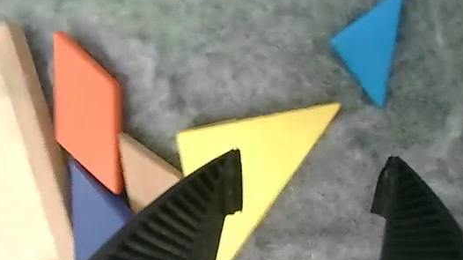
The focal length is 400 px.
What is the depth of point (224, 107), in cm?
17.2
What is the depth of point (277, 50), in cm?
16.7
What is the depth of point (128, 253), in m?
0.08
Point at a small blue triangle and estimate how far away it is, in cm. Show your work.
Pixel: (371, 47)
Edges: (333, 36), (394, 48)
Size in pixels = √((394 - 333)² + (48 - 36)²) = 62 px
True size ≈ 2.4 cm
Depth = focal length × true size / size in pixels = 400 × 2.4 / 62 = 15.5 cm
